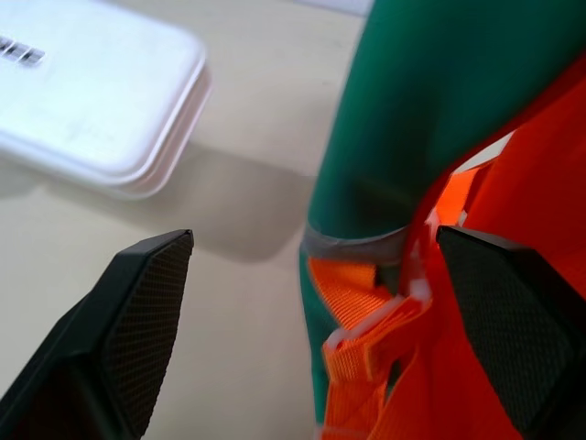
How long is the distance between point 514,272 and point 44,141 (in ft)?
0.60

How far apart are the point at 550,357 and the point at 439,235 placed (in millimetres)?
50

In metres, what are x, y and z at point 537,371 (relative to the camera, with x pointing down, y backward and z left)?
(0.028, -0.066, -0.046)

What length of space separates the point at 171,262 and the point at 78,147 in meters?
0.11

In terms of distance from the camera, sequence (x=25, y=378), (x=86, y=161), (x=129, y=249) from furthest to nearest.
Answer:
(x=86, y=161)
(x=129, y=249)
(x=25, y=378)

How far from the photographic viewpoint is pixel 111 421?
0.198ft

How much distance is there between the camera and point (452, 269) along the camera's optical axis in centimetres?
9.7

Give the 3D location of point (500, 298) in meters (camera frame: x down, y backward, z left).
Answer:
(0.017, -0.076, -0.045)

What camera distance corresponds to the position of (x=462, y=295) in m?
0.09

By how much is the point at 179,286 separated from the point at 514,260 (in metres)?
0.08

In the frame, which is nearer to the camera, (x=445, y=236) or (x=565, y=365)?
(x=565, y=365)

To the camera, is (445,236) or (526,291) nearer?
(526,291)

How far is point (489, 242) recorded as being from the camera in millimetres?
81

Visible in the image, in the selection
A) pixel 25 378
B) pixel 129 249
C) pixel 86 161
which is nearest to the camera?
pixel 25 378

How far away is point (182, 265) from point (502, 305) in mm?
77

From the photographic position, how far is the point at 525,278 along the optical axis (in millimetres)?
69

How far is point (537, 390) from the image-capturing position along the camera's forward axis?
6.5cm

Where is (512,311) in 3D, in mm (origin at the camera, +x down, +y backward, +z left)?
(18, -72, -45)

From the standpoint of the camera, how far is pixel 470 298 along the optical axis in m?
0.09

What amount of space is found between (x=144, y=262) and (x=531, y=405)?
0.08 metres

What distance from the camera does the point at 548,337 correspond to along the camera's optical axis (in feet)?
0.21

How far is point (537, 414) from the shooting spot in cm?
6.4

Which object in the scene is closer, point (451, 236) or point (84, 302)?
point (84, 302)
